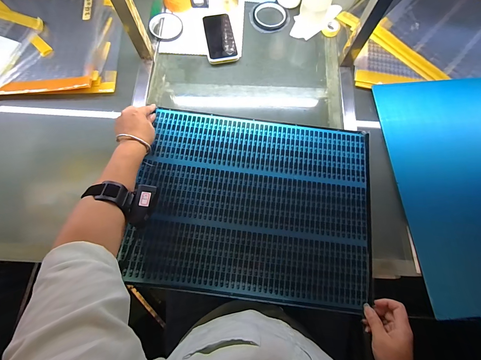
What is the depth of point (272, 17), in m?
0.597
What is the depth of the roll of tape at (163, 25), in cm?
59.2
